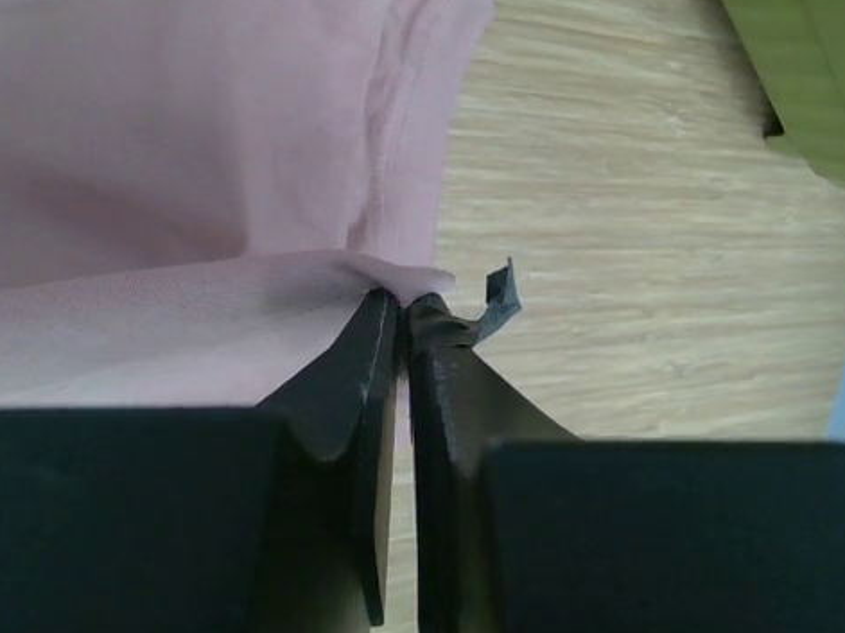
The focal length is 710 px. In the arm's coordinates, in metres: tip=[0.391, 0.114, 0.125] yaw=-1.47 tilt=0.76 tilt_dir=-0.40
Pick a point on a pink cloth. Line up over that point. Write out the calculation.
Pink cloth: at (155, 43)
Going straight down, the gripper lands at: (281, 211)
Error right in the image ≈ -0.038 m
Error up in the image ≈ 0.056 m
Image right, in the arm's axes = (cos(yaw), sin(yaw)) = (cos(-1.47), sin(-1.47)) = (0.101, -0.995)
Image up, in the arm's axes = (-sin(yaw), cos(yaw)) = (0.995, 0.101)
Move = error right × image right + error up × image up = -0.038 × (0.101, -0.995) + 0.056 × (0.995, 0.101) = (0.052, 0.043) m
New position = tip + move = (0.391, 0.114) + (0.052, 0.043) = (0.443, 0.157) m
Distance to move = √(0.052² + 0.043²) = 0.067 m
Lined up already (within 0.02 m)? 0.067 ≥ 0.02, so no
